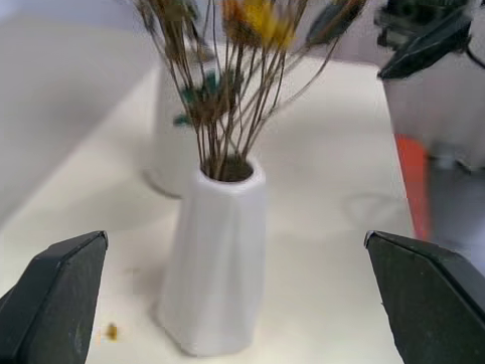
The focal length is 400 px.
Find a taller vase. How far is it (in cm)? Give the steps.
Location: (207, 310)
Edges: (173, 247), (264, 267)
Span in pixels = sqrt((264 - 173)**2 + (267 - 247)**2) = 93 px
Actual span ~ 6.0 cm
Distance = focal length * actual span / span in pixels = 400 * 6.0 / 93 = 25.8 cm
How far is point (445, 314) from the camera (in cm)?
7.2
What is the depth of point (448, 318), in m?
0.07
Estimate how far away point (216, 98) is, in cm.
19.1
